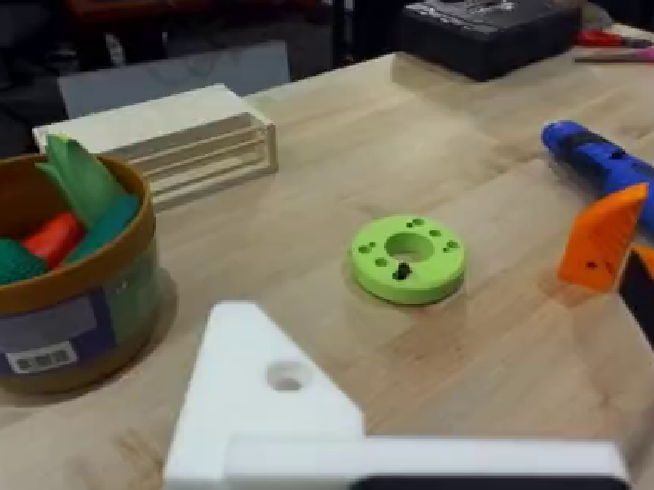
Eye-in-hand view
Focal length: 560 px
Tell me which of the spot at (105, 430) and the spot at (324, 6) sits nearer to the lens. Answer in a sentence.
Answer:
The closer one is the spot at (105, 430).
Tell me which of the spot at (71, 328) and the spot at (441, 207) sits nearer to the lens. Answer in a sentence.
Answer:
The closer one is the spot at (71, 328).
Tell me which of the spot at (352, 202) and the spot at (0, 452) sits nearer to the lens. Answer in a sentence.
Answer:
The closer one is the spot at (0, 452).
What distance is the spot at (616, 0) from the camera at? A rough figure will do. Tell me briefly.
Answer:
Estimated at 1240 millimeters.
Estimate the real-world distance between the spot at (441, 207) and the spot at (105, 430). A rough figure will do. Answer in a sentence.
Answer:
It comes to 321 millimeters.
